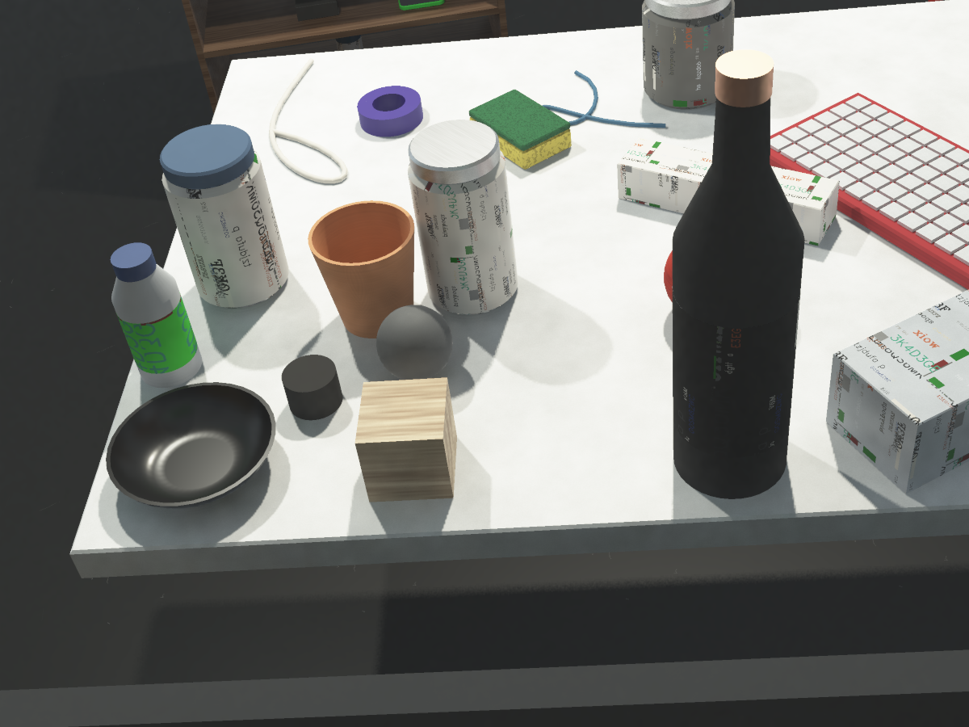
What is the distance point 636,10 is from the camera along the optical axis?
8.991 ft

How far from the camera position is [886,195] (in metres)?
1.046

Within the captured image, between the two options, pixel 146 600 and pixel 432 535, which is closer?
pixel 432 535

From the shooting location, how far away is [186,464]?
3.009 feet

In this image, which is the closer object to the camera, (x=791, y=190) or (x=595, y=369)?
(x=595, y=369)

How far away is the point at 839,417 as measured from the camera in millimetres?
871

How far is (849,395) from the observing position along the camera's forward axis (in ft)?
2.786

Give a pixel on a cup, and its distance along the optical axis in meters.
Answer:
[370,280], 0.954 meters

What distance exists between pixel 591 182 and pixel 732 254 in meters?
0.425

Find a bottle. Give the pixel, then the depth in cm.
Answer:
(736, 299), 73.2 cm

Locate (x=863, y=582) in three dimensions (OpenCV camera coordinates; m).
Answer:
(0.472, 0.272, 1.598)

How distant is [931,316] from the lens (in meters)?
0.863

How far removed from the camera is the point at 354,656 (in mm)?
1594

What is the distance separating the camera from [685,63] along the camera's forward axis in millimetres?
1162

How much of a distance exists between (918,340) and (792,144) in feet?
1.040

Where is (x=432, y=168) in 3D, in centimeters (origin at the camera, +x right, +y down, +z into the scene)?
(-3.7, -14.0, 92.2)

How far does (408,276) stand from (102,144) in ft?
5.804

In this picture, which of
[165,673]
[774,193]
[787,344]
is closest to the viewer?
[774,193]

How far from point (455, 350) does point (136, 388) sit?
0.813 feet
